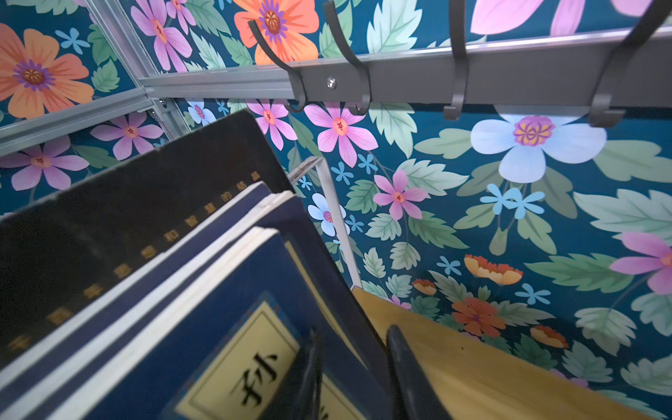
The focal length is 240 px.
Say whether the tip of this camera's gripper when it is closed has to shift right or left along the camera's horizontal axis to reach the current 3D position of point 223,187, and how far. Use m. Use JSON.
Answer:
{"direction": "left", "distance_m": 0.050}

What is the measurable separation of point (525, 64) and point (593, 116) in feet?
0.150

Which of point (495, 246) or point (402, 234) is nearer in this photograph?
point (495, 246)

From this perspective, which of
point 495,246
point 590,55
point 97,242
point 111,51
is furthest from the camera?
point 111,51

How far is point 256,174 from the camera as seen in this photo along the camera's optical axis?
0.343ft

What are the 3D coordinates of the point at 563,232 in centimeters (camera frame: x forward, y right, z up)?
(22.6, 20.1, -2.6)

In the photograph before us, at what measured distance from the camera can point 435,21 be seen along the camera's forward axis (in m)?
0.185

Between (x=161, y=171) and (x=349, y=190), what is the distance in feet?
0.909

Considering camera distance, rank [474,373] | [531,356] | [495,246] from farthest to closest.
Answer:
1. [531,356]
2. [495,246]
3. [474,373]

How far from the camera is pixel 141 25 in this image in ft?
1.248

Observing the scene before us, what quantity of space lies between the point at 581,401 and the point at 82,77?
71.9 centimetres

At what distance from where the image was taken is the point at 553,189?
210 millimetres

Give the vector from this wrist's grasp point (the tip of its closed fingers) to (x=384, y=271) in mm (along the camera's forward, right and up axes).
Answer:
(321, 59, -62)

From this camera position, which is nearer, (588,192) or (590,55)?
(590,55)

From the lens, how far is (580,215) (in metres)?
0.210

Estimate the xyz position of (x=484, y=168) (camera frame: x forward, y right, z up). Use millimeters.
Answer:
(231, 130, 31)

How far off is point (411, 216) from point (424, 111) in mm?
132

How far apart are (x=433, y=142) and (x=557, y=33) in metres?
0.112

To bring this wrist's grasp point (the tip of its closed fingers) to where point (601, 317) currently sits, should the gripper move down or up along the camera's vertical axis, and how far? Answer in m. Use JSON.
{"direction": "down", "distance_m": 0.064}

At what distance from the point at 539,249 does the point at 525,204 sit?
55mm

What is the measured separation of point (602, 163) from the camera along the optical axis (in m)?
0.182

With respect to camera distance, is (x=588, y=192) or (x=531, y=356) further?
(x=531, y=356)

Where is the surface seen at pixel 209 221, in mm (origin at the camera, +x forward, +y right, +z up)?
(85, -51, -6)

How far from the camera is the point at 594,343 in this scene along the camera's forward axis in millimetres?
271

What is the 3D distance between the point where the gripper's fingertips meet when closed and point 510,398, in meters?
0.164

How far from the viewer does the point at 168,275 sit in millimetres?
71

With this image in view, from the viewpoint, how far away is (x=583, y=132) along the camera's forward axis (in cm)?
17.8
